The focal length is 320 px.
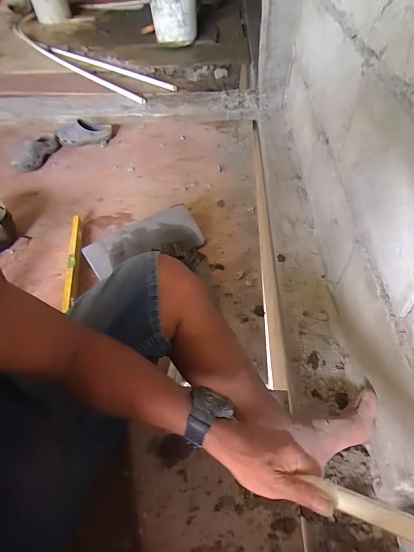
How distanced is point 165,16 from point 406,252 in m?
2.266

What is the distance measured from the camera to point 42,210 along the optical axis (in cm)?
117.4

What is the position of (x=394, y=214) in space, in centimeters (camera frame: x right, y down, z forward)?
(28.0, -9.2, 48.4)

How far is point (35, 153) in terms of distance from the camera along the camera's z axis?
4.285 ft

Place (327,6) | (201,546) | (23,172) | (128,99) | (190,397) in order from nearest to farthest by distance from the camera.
(190,397)
(201,546)
(327,6)
(23,172)
(128,99)

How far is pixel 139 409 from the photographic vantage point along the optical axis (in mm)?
386

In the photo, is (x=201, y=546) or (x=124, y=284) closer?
(x=124, y=284)

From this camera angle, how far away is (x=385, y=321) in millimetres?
526

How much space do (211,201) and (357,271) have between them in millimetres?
606

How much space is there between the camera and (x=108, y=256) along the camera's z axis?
891mm

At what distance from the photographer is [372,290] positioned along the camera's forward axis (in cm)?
56.9

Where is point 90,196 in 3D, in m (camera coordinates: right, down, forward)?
(-0.431, -0.295, 1.196)

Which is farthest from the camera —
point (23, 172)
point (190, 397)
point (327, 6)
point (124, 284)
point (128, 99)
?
point (128, 99)

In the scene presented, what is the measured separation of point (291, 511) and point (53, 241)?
97.3cm

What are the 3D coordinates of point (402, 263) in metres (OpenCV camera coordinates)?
(0.282, -0.018, 0.465)

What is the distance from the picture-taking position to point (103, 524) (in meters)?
0.502

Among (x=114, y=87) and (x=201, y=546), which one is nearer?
(x=201, y=546)

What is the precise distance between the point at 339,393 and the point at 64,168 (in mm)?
1322

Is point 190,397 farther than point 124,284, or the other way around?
point 124,284

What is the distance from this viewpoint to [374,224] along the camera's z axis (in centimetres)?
54.9

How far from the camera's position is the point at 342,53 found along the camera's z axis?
2.533 ft

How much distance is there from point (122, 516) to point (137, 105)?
65.81 inches

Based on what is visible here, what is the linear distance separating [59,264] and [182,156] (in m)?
0.683
